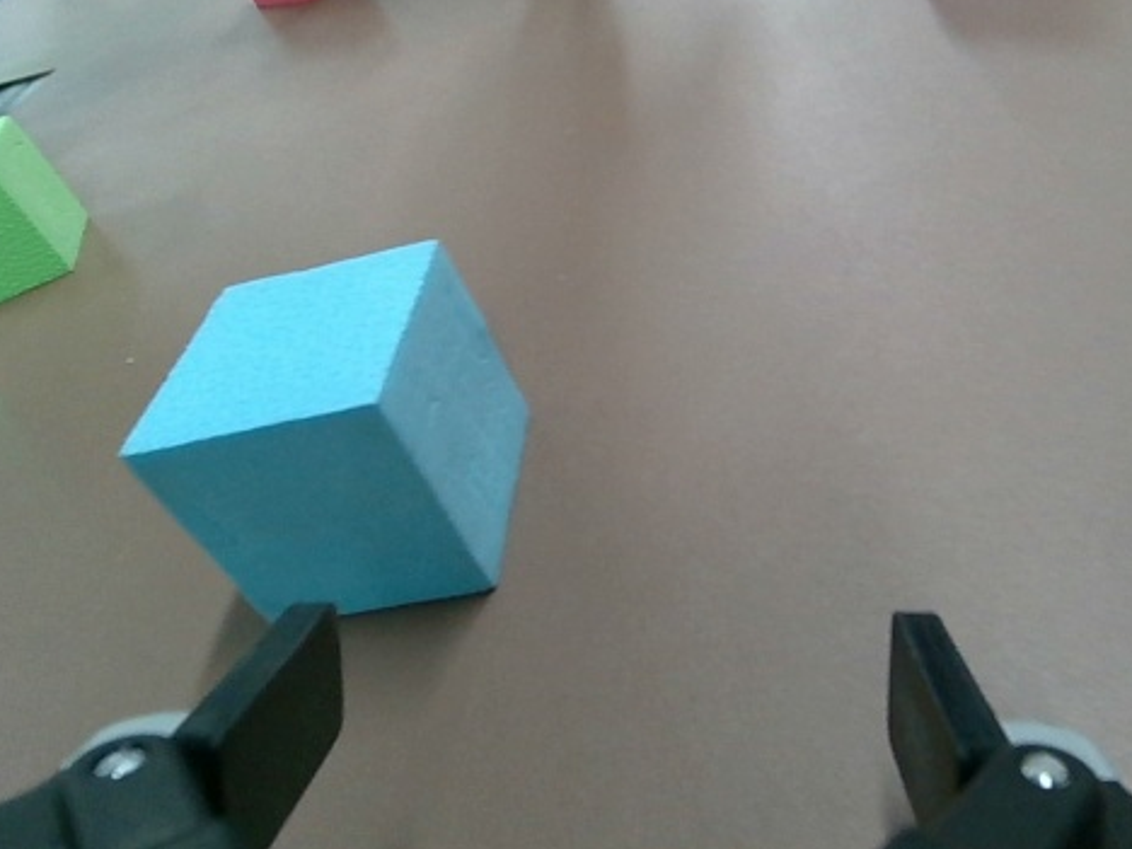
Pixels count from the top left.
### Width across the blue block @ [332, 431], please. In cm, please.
9.2 cm

